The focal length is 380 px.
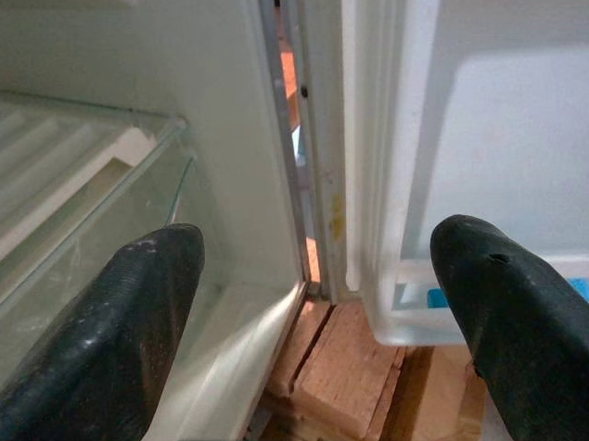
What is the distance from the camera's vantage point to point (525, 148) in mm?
263

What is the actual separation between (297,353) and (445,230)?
0.393m

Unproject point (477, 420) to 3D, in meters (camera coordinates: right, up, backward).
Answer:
(0.257, -0.281, -0.529)

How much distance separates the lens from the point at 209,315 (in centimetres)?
43.1

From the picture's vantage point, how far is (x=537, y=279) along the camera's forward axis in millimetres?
66

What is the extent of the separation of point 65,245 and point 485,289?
24.8 centimetres

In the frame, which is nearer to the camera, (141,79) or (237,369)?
(141,79)

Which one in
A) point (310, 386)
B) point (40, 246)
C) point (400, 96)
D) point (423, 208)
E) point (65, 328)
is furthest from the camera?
point (310, 386)

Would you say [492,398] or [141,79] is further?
[141,79]

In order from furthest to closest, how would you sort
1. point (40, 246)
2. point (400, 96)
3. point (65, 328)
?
point (40, 246), point (400, 96), point (65, 328)

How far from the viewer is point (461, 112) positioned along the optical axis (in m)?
0.251

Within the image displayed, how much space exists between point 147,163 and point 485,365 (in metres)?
0.273

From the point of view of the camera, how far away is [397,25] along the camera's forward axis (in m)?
0.153

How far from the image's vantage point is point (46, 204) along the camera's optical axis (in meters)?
0.239

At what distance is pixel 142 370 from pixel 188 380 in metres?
0.357

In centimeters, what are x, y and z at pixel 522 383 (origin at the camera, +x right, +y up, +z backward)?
(4.1, -2.9, -6.7)

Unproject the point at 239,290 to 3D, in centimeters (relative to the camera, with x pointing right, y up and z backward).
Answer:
(-6.5, -8.3, -44.9)

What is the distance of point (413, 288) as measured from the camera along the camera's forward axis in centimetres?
28.8

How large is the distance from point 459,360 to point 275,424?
0.953ft

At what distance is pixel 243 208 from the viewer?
372 millimetres

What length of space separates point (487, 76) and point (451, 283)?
0.621 ft

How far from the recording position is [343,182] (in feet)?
0.996
